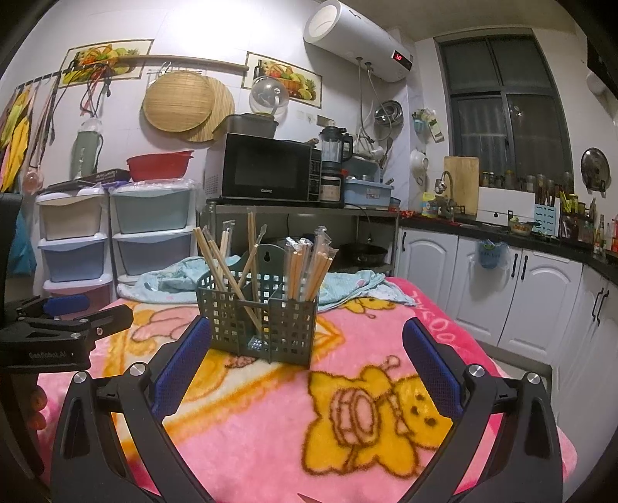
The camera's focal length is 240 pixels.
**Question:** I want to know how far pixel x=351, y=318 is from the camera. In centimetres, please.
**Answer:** 47.3 centimetres.

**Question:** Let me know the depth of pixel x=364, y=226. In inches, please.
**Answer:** 67.8 inches.

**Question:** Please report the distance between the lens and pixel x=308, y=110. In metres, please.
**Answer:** 1.366 metres.

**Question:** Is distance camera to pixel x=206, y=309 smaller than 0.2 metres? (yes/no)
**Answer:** No.

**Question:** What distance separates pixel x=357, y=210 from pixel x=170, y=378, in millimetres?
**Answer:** 1224 millimetres.

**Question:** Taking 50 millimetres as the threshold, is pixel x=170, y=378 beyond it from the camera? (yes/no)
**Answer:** Yes.

